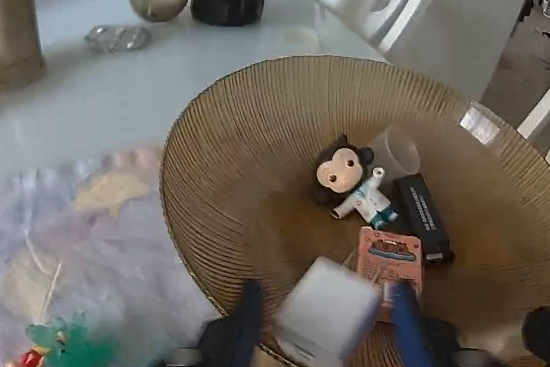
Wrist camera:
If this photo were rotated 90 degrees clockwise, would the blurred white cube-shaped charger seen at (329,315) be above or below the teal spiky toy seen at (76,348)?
Below.
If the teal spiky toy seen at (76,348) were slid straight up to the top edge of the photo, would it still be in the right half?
No.
